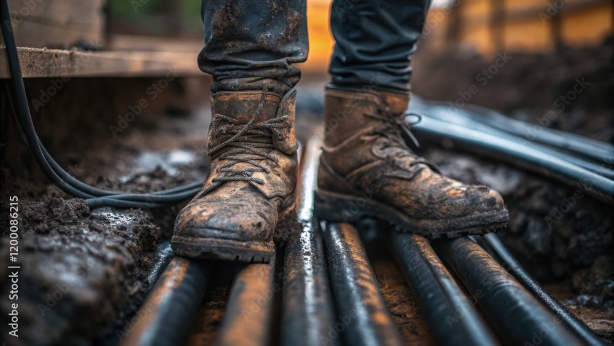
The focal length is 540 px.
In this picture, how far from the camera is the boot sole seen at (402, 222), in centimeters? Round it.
78 centimeters

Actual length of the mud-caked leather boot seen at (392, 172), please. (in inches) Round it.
11 inches

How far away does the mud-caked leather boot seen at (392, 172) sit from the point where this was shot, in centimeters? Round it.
80 centimeters

